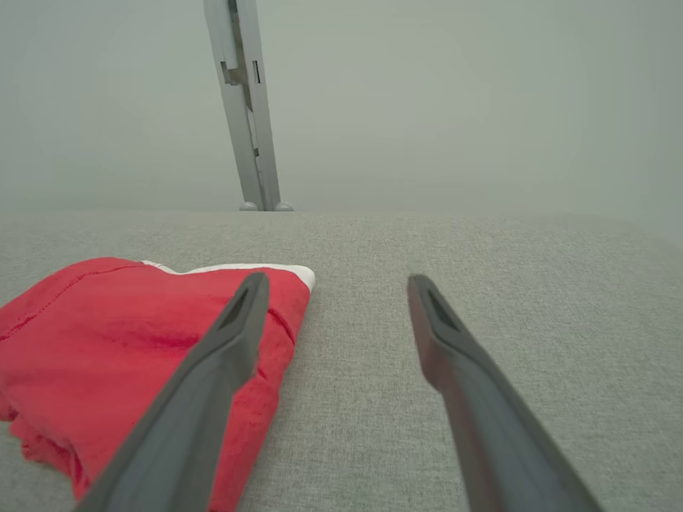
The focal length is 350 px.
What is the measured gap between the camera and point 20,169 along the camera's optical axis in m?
0.697

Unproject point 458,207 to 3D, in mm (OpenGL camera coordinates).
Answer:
(235, 98, -722)

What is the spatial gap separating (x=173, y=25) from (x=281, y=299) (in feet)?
1.882

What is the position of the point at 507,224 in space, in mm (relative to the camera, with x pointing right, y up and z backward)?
(178, 34, -386)

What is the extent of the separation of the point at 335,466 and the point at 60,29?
0.782m

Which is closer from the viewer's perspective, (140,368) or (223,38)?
(140,368)

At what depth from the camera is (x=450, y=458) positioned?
179 millimetres

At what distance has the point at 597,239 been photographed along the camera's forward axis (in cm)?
36.6

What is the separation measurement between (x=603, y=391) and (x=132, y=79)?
763 millimetres

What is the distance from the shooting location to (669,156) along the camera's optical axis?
0.654 meters

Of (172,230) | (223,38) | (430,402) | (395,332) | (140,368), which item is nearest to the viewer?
(140,368)

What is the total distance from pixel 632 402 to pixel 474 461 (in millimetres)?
207

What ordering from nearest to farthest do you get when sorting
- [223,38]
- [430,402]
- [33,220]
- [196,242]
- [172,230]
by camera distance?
[430,402], [196,242], [172,230], [33,220], [223,38]

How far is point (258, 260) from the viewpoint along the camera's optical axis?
317 millimetres

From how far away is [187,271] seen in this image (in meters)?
0.302

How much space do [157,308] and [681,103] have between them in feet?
2.795

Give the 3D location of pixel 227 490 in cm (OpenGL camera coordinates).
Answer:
(-4.9, -10.0, -14.6)

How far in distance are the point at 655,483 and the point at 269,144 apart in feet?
2.157

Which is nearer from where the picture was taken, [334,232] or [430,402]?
[430,402]

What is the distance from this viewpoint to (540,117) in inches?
24.47

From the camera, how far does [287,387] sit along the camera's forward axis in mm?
210

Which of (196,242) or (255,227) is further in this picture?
(255,227)

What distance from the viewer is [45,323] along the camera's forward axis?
0.597 feet
